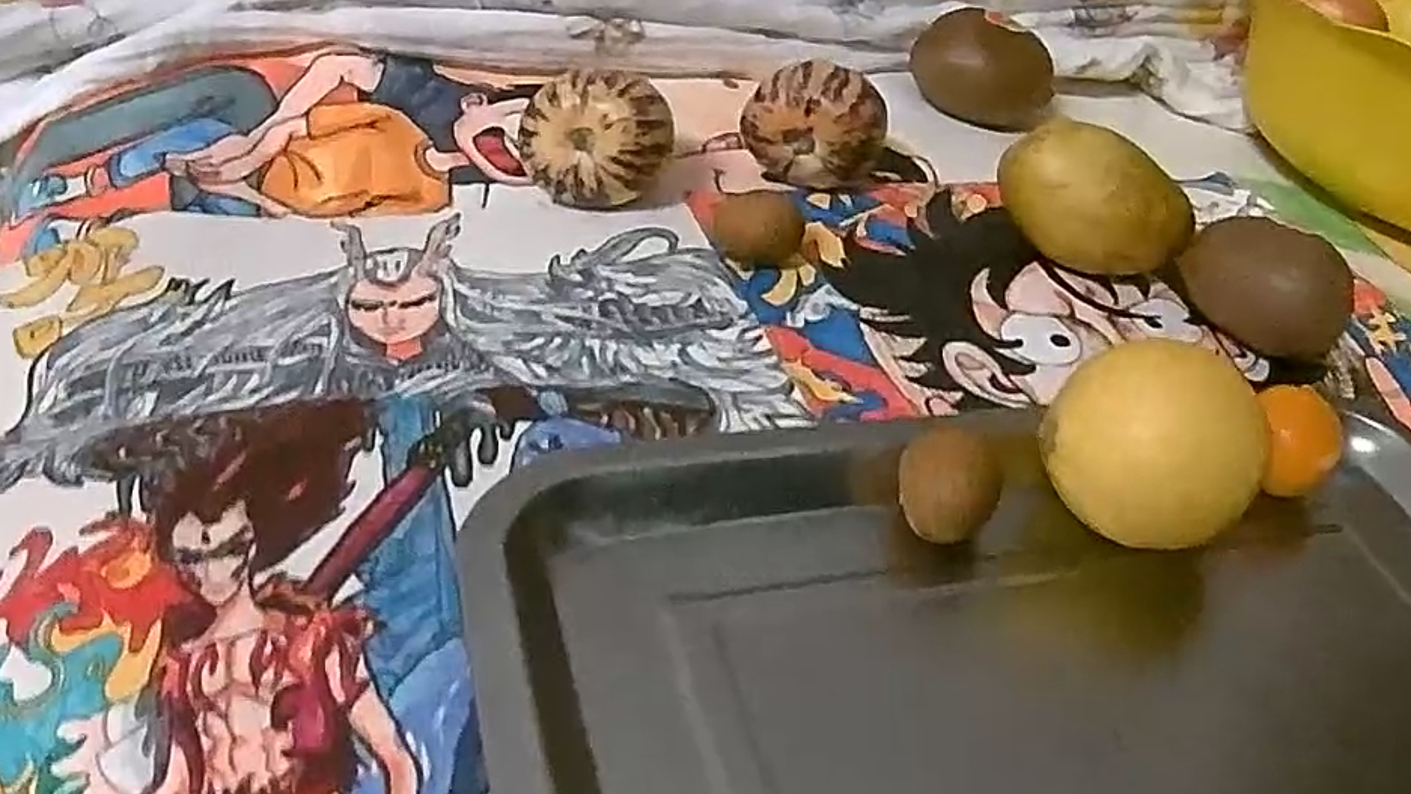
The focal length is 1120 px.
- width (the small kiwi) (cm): 2.9
